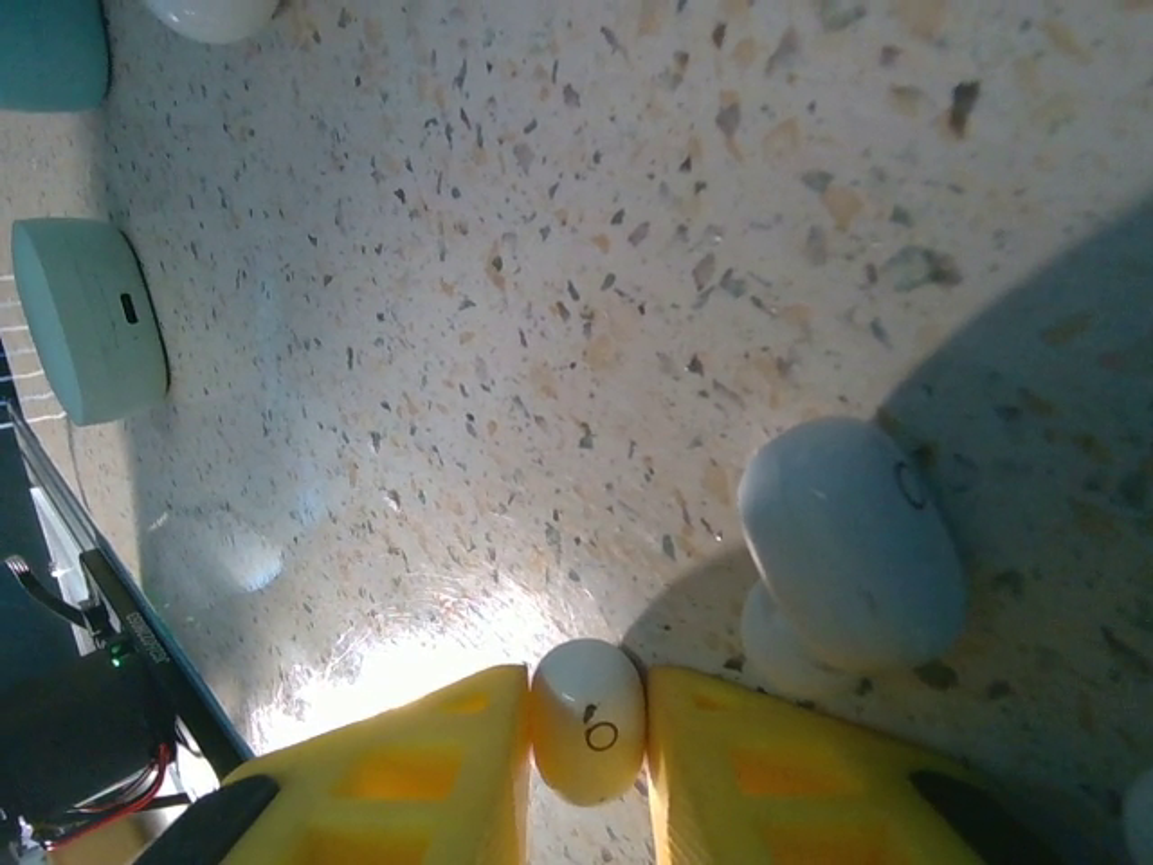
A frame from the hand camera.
Operator: If you push the teal case located at column 54, row 44 toward the centre of the photo, on which side of it are you, left or right?
A: left
B: right
Robot: A
Operator: To push the teal case located at column 54, row 44 aside, should the gripper travel along the right or left part of the frame?
A: left
B: right
Robot: A
